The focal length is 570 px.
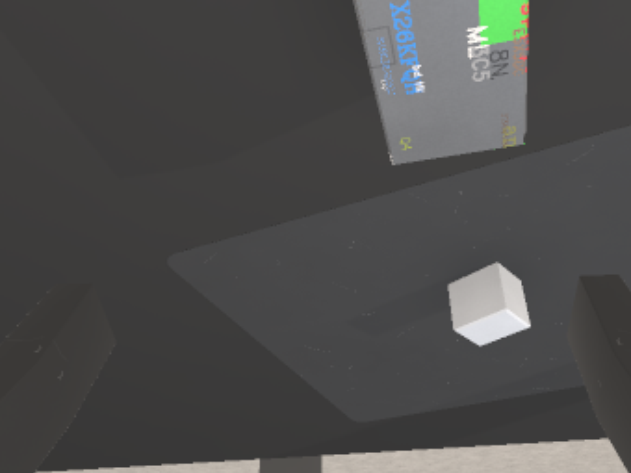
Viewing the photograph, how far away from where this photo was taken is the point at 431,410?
1.470ft

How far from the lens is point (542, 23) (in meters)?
0.182

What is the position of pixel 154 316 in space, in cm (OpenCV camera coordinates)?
(-9.2, 4.7, 34.1)

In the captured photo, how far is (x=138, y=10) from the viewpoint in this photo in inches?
7.44

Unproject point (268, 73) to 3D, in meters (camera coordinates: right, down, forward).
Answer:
(-0.016, -0.057, 0.204)

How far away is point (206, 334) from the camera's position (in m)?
0.357

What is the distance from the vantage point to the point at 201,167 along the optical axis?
24.3 centimetres

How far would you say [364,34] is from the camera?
0.432 feet

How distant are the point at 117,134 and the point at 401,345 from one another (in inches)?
8.53

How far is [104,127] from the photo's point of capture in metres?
0.228

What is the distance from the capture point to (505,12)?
125 millimetres

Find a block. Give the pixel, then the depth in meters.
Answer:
(489, 305), 0.276 meters
